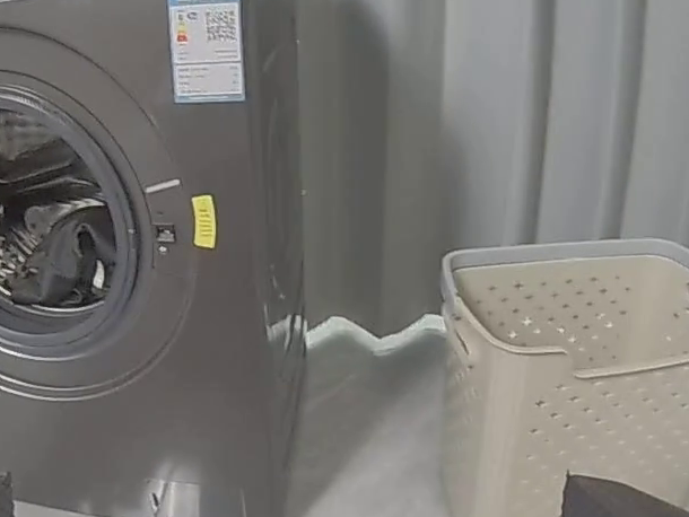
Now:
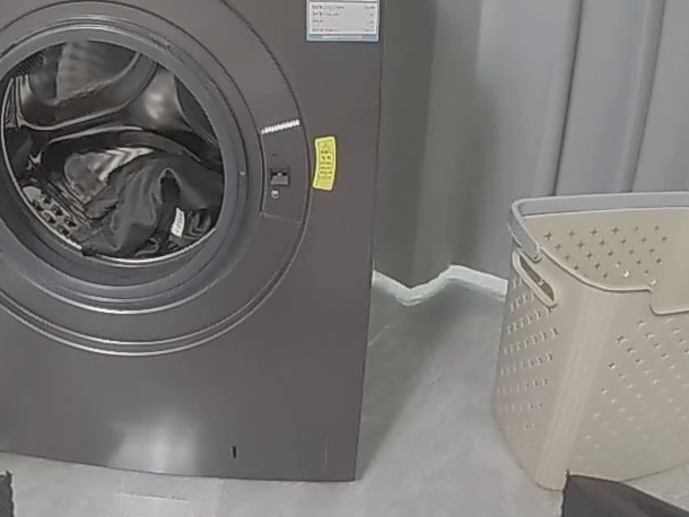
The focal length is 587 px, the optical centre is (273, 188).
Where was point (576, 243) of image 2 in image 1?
[524, 295]
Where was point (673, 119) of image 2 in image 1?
[656, 158]
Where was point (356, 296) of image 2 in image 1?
[259, 350]
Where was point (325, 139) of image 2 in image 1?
[203, 198]
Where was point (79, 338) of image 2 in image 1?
[7, 381]
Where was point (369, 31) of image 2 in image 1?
[235, 90]
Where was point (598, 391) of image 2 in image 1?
[522, 457]
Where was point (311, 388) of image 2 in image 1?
[220, 441]
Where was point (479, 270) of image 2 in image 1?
[455, 319]
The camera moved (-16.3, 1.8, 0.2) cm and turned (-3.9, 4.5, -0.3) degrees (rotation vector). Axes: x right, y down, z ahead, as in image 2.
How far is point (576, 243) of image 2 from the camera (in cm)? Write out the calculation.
Same point in image 1: (524, 295)
Lens distortion: too large to triangulate
Depth: about 83.1 cm
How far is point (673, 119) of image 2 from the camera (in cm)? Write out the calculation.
Same point in image 1: (656, 158)
Lens distortion: too large to triangulate
Depth: about 107.6 cm
